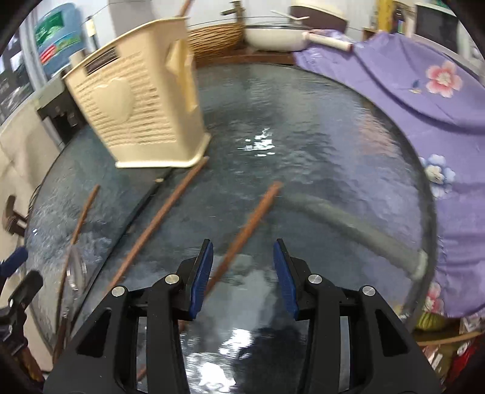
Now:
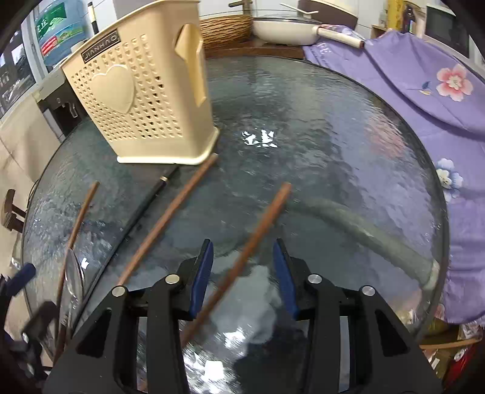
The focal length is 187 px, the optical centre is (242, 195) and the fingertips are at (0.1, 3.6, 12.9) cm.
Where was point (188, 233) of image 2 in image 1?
[182, 230]
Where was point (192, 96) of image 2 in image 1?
[183, 105]
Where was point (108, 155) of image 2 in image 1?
[107, 161]
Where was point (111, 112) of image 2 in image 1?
[111, 121]
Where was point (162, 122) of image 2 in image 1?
[156, 130]
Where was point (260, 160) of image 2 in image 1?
[249, 161]
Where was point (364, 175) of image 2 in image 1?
[352, 173]
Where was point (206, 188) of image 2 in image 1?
[198, 189]
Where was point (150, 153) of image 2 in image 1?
[146, 158]
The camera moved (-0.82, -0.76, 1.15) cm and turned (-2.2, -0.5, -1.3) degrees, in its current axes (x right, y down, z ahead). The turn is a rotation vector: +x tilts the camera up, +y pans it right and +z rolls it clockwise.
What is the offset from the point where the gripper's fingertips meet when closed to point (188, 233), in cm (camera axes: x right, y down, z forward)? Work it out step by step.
Match in image 1: (182, 230)
Lens distortion: small
Corrected for the turn = (182, 230) rotated by (2.2, 0.5, 1.3) degrees = (183, 221)
Parallax in y = 221 − 233 = -12 px
Pixels from centre = 221 − 195 = 26 px
Depth = (focal length × move down − pixels from centre × move ahead) / parallax = (187 × (-0.76) − 26 × 1.15) / (-12) = (-142.12 − 29.9) / (-12) = -172.02 / (-12) = 14.3 cm
Right of the camera ≈ -4.2 cm
Down from the camera ≈ 3.1 cm
From the fingertips = (right, down, depth) − fingertips = (-4.2, 3.1, 14.3) − (0.1, 3.6, 12.9) = (-4.3, -0.5, 1.4) cm
Would closing now pinch that exact spot? maybe
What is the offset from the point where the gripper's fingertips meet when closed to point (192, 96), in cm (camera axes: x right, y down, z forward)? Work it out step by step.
Match in image 1: (183, 105)
Lens distortion: too large to triangulate
Depth by eye ≈ 13.8 cm
Right of the camera ≈ -4.2 cm
Down from the camera ≈ -8.3 cm
From the fingertips = (right, down, depth) − fingertips = (-4.2, -8.3, 13.8) − (0.1, 3.6, 12.9) = (-4.3, -11.9, 0.9) cm
Would closing now pinch that exact spot? no
